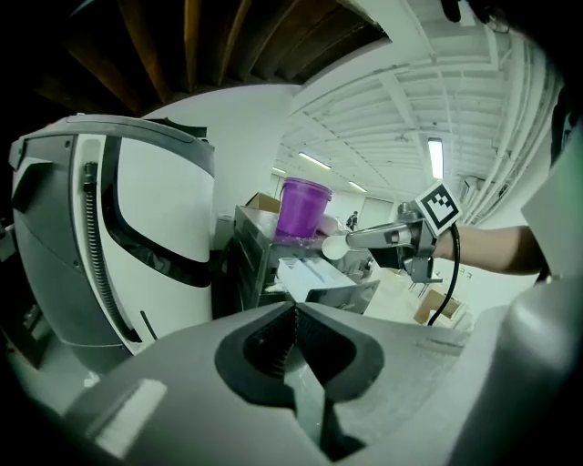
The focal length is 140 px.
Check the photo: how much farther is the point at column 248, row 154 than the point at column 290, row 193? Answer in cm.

99.0 centimetres.

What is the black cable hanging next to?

The black cable is hanging next to the hand-held device with the black-and-white square marker.

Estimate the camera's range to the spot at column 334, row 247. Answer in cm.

25.4 centimetres.

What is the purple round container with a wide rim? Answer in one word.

Bucket

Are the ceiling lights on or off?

The ceiling lights are on.

